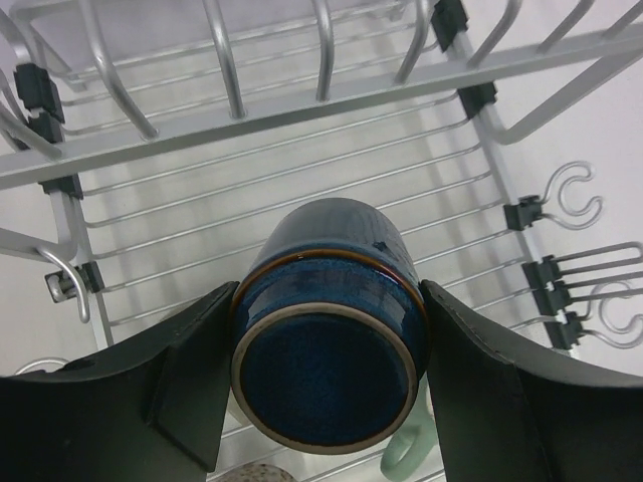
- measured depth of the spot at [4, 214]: 31.2cm.
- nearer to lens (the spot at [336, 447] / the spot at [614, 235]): The spot at [336, 447].
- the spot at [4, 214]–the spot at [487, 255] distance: 40.5cm.
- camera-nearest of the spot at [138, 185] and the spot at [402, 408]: The spot at [402, 408].
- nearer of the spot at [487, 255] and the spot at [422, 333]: The spot at [422, 333].
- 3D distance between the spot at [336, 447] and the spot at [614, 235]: 37.6cm.
